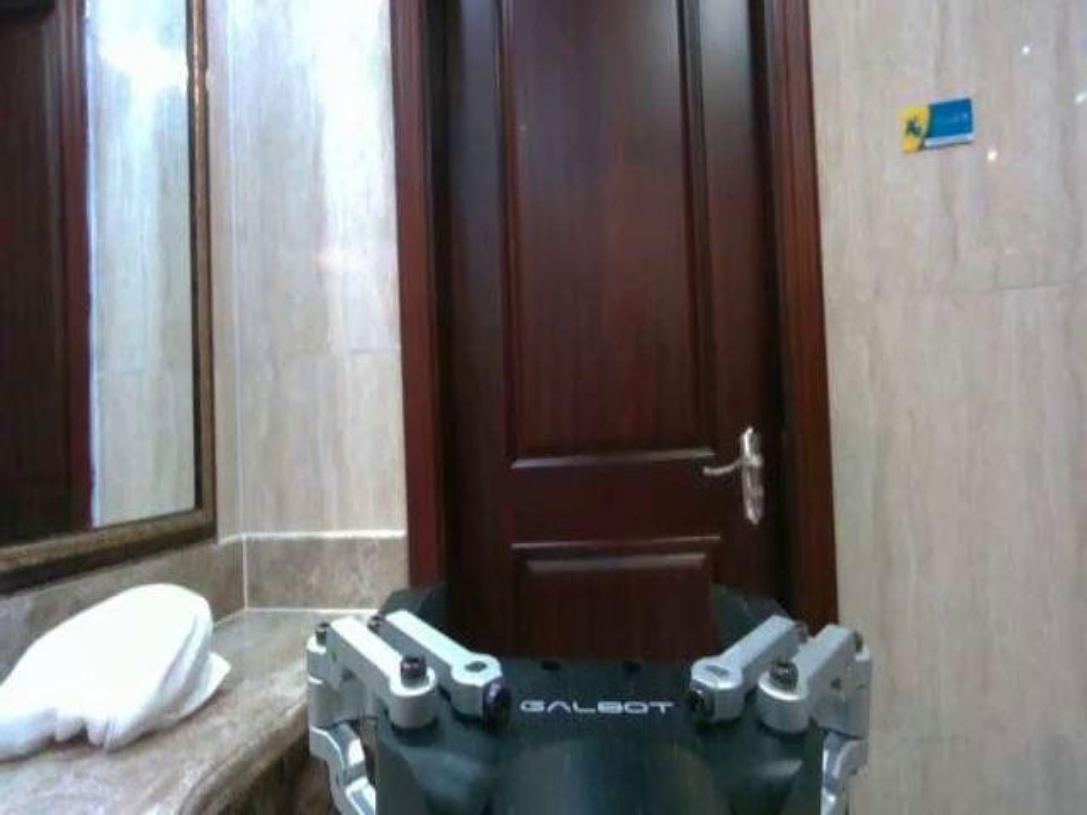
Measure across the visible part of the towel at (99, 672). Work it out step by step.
Actual size ≈ 16.5 cm
Edge pixels: (75, 617), (130, 741)
Size in the image = √((130 − 75)² + (741 − 617)²) = 136 px
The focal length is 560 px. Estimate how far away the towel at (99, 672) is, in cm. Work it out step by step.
Depth = focal length × actual size ÷ size in the image = 560 × 16.5 ÷ 136 = 67.9 cm
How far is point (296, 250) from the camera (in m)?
1.166
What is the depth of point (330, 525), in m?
1.130
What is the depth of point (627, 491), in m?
1.146
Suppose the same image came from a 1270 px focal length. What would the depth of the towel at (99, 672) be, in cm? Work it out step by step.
Depth = focal length × actual size ÷ size in the image = 1270 × 16.5 ÷ 136 = 154.1 cm
